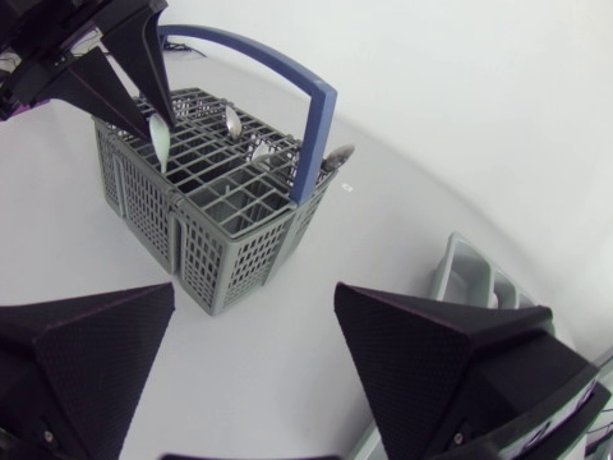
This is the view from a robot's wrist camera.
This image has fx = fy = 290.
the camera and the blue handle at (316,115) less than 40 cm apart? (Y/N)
Y
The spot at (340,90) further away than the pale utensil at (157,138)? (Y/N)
Y
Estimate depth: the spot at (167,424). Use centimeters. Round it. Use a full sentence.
The estimated depth of the spot at (167,424) from the camera is 17 cm.
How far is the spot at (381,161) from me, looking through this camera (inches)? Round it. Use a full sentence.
From where the picture was taken, the spot at (381,161) is about 24 in away.
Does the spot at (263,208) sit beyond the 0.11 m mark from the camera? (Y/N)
Y
